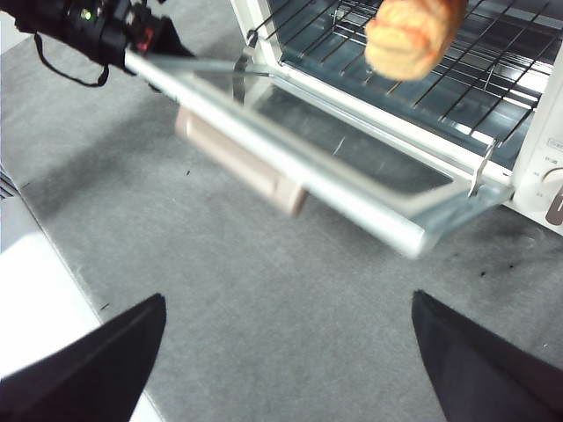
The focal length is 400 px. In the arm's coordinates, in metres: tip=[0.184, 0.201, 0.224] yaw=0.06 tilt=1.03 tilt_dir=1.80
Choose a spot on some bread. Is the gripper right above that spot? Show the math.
Bread: pixel (411, 32)
Where the gripper would land: (360, 416)
Error right in the picture ≈ 0.072 m
Error up in the picture ≈ 0.220 m
Picture right, in the arm's axes = (cos(yaw), sin(yaw)) = (cos(0.06), sin(0.06)) = (0.998, 0.060)
Picture up, in the arm's axes = (-sin(yaw), cos(yaw)) = (-0.060, 0.998)
Move = error right × picture right + error up × picture up = 0.072 × (0.998, 0.060) + 0.220 × (-0.060, 0.998) = (0.059, 0.224) m
Target = tip + move = (0.184, 0.201) + (0.059, 0.224) = (0.243, 0.425) m
Distance to move = √(0.059² + 0.224²) = 0.232 m
Lined up (within 0.02 m)? 0.232 ≥ 0.02, so no
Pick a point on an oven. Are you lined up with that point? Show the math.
Oven: pixel (411, 158)
Where the gripper would land: (360, 416)
Error right in the picture ≈ 0.072 m
Error up in the picture ≈ 0.219 m
Picture right, in the arm's axes = (cos(yaw), sin(yaw)) = (cos(0.06), sin(0.06)) = (0.998, 0.060)
Picture up, in the arm's axes = (-sin(yaw), cos(yaw)) = (-0.060, 0.998)
Move = error right × picture right + error up × picture up = 0.072 × (0.998, 0.060) + 0.219 × (-0.060, 0.998) = (0.059, 0.223) m
Target = tip + move = (0.184, 0.201) + (0.059, 0.223) = (0.243, 0.424) m
Distance to move = √(0.059² + 0.223²) = 0.231 m
Lined up (within 0.02 m)? 0.231 ≥ 0.02, so no
